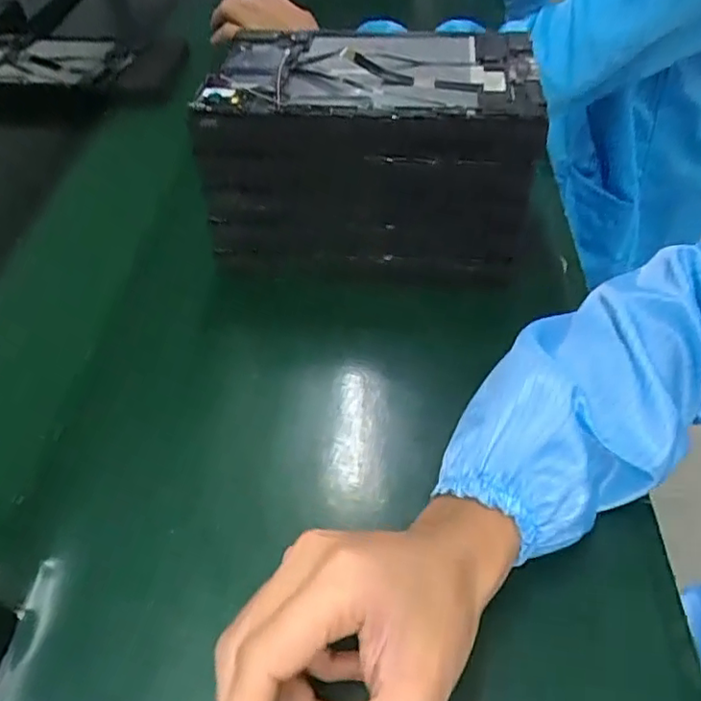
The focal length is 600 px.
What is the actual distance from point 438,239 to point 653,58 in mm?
322

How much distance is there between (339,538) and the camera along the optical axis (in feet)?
0.82

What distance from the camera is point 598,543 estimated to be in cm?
33.9

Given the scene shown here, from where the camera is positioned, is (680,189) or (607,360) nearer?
(607,360)

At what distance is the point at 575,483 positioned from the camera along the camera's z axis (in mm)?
287

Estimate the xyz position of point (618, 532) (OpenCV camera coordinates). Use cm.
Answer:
(15.3, 10.4, 34.1)

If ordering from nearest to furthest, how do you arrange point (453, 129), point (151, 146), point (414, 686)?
point (414, 686), point (453, 129), point (151, 146)

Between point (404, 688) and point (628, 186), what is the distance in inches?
29.27

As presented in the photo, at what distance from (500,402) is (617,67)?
1.376 ft

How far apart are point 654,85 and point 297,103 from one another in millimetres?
433

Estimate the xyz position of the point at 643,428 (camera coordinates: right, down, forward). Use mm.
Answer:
(157, 42, 320)

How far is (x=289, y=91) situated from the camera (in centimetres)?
42.3

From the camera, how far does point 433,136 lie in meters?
0.39

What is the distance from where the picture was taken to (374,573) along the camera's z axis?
23.2 cm

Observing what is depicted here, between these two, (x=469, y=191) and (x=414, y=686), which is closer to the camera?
(x=414, y=686)

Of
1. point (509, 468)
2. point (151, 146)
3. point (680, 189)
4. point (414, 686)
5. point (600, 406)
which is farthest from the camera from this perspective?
point (680, 189)

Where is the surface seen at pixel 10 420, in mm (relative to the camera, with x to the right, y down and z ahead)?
(-357, 73, 626)

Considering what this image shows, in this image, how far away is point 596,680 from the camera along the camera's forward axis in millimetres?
315

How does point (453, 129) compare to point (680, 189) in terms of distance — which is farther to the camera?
point (680, 189)

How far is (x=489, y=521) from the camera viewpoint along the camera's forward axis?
0.933 feet

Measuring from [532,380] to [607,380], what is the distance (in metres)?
0.05

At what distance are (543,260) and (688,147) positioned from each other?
445 mm

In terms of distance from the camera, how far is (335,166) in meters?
0.42
